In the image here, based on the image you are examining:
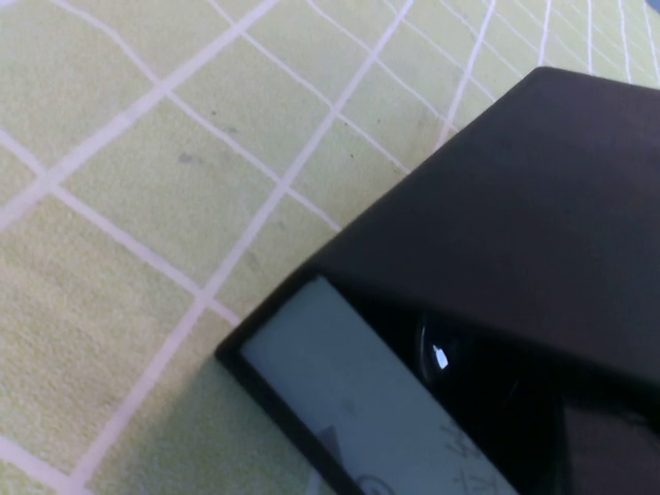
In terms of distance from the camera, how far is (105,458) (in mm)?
106

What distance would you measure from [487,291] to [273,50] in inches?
5.08

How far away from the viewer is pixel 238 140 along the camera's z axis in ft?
0.55

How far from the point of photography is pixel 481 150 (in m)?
0.15

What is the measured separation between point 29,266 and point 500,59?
0.870 feet

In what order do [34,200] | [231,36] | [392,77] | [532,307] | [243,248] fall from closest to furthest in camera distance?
1. [532,307]
2. [34,200]
3. [243,248]
4. [231,36]
5. [392,77]

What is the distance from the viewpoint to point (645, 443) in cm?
8.3

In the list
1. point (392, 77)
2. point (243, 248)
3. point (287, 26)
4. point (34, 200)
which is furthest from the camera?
point (392, 77)

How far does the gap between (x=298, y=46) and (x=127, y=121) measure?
8.2cm

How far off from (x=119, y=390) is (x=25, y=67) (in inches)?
3.00

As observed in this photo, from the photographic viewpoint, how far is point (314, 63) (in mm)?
210

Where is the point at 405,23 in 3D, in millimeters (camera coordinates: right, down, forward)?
(34, -101, 271)

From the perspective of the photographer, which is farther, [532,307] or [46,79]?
[46,79]

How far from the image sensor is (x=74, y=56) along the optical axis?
148 millimetres

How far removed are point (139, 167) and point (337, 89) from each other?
0.292ft

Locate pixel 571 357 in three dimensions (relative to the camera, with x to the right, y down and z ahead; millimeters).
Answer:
(36, 15, 92)

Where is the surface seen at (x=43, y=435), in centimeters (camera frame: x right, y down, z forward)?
(-4.6, 2.9, 10.2)

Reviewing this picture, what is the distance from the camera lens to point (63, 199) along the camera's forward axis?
0.13 m

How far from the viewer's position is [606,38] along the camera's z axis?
467mm

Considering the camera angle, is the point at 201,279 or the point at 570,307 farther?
the point at 201,279

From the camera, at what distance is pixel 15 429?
101 millimetres

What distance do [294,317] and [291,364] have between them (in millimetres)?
11

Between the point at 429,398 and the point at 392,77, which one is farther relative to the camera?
the point at 392,77
